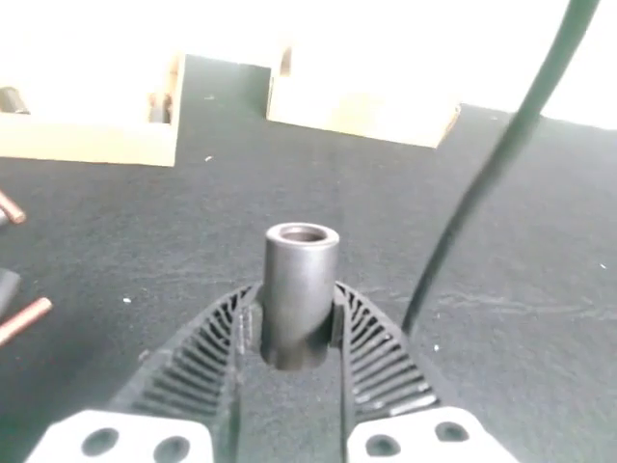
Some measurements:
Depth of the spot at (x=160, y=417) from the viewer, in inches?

I'd estimate 3.1 inches.

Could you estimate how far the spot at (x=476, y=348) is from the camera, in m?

Its depth is about 0.308 meters.

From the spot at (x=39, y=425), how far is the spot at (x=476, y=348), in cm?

Around 27.3 centimeters.

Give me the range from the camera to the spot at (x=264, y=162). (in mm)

Somewhere near 415 millimeters.

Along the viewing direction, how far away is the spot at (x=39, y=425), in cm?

The camera is 23.3 centimeters from the spot at (x=39, y=425).

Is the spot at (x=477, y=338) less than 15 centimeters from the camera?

nope

